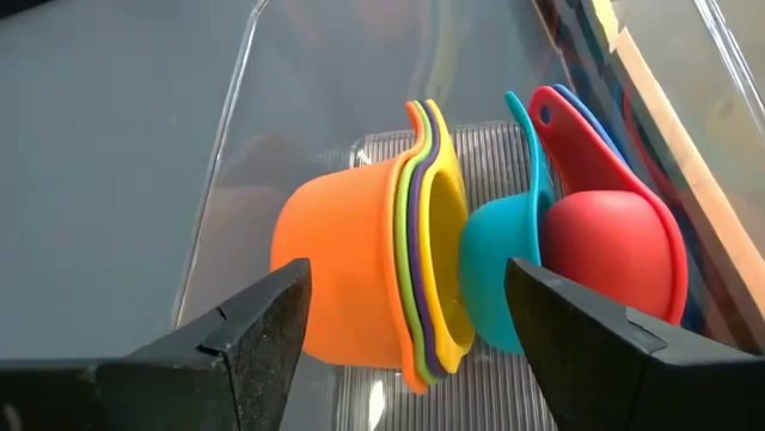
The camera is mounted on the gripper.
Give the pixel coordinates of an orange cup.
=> (341, 275)
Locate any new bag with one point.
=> No new bag in view, so I can't say.
